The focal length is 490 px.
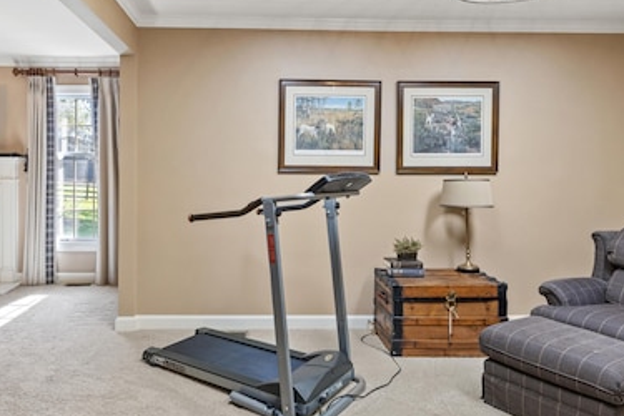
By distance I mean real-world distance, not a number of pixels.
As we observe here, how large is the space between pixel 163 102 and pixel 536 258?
3250mm

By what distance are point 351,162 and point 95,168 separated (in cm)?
304

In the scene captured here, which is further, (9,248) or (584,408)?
(9,248)

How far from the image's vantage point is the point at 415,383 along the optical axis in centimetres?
316

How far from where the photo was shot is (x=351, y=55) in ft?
12.9

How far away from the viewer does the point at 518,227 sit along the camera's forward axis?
167 inches

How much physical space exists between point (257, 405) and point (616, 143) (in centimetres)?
351

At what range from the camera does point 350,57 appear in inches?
155

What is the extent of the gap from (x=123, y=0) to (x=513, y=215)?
134 inches

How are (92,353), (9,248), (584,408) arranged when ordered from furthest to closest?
(9,248), (92,353), (584,408)

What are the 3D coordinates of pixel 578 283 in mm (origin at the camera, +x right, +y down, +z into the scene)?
(1680, 469, 3469)

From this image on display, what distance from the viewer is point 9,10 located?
135 inches

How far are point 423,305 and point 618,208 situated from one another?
1.95 meters

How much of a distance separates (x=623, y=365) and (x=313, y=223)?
2151 mm

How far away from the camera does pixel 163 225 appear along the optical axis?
3.84m

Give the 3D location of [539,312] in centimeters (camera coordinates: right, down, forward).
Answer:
(139, 63, 334)

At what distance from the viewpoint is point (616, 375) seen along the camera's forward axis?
2.40m

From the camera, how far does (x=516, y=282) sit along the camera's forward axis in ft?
14.1

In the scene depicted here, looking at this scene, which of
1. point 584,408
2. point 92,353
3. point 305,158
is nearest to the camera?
point 584,408

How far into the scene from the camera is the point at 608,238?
3622 mm

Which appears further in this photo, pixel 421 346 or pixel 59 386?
pixel 421 346

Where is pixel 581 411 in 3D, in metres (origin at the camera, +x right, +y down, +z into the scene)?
(1.22, 0.93, 2.54)
